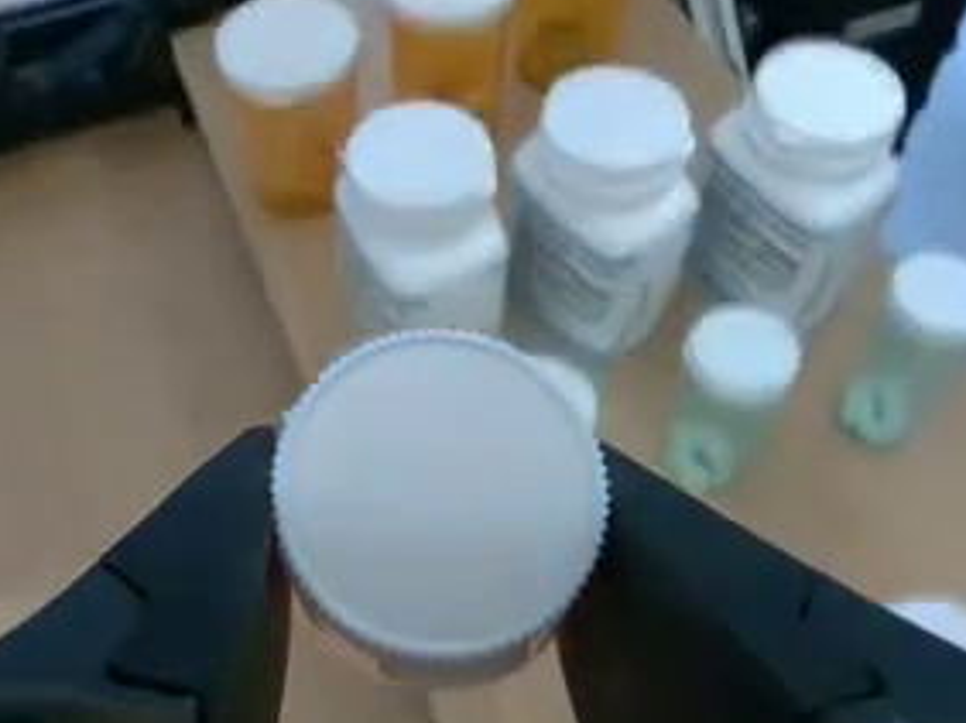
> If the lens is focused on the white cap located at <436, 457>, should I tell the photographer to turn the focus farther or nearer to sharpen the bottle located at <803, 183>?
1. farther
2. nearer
1.
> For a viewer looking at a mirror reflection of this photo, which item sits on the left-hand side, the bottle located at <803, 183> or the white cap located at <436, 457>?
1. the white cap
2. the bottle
2.
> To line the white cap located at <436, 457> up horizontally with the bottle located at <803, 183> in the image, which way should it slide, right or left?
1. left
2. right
2.
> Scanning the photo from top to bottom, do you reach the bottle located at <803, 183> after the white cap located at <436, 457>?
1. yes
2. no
2.
